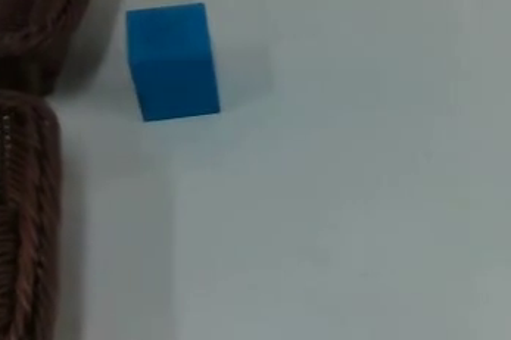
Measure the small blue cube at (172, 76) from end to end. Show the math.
Real span ≈ 6.8 cm
Edge pixels: (164, 6), (178, 117)
Apparent span = √((178 − 164)² + (117 − 6)²) = 112 px
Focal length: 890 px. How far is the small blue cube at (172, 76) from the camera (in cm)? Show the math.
Distance = focal length × real span ÷ apparent span = 890 × 6.8 ÷ 112 = 54.0 cm
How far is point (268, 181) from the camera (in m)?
0.531
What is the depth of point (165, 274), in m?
0.487
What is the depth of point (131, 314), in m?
0.471
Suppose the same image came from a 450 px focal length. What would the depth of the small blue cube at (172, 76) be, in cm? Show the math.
Distance = focal length × real span ÷ apparent span = 450 × 6.8 ÷ 112 = 27.3 cm
